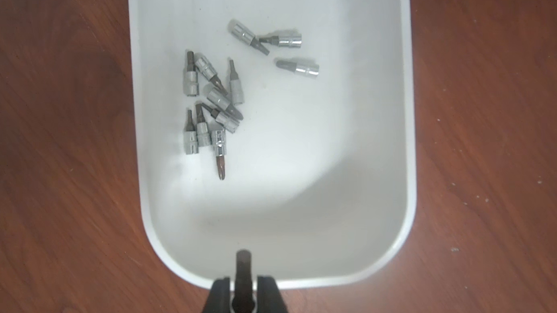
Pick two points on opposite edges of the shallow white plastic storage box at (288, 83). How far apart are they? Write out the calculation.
True size ~ 18.5 cm
Edge pixels: (134, 90), (412, 78)
Size in the image = sqrt((412 - 134)**2 + (90 - 78)**2) = 278 px
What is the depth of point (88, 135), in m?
0.238
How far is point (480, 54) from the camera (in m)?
0.225
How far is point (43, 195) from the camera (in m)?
0.240
